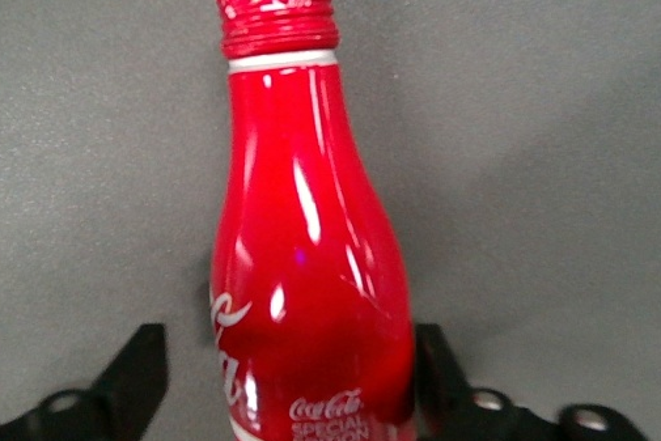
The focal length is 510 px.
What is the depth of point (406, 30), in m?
0.146
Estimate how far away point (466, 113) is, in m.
0.150
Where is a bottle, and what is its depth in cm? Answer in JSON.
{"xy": [304, 245], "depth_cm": 11.1}
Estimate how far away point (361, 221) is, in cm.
11.7
